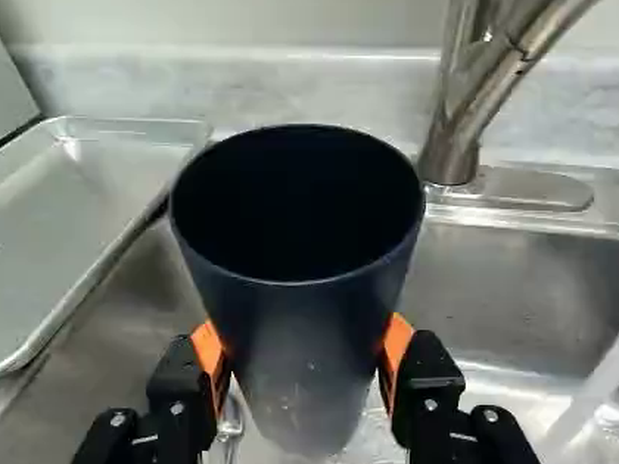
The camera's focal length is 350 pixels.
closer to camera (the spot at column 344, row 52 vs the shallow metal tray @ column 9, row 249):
The shallow metal tray @ column 9, row 249
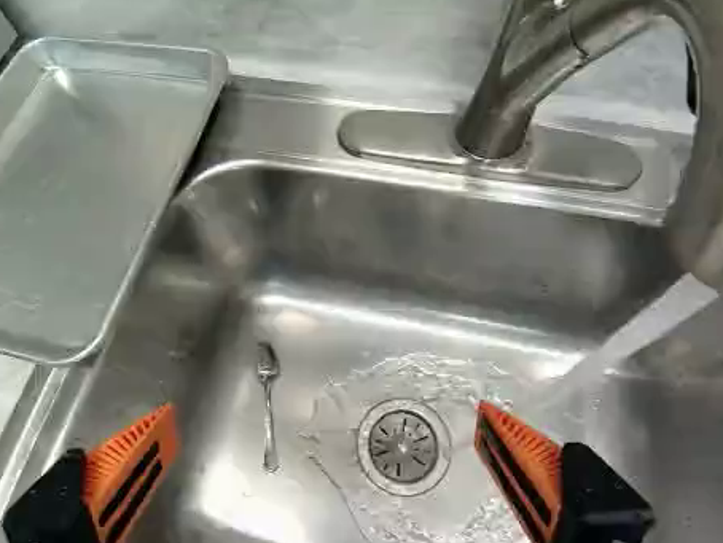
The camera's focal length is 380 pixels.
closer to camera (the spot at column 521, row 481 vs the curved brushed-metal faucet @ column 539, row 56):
The spot at column 521, row 481
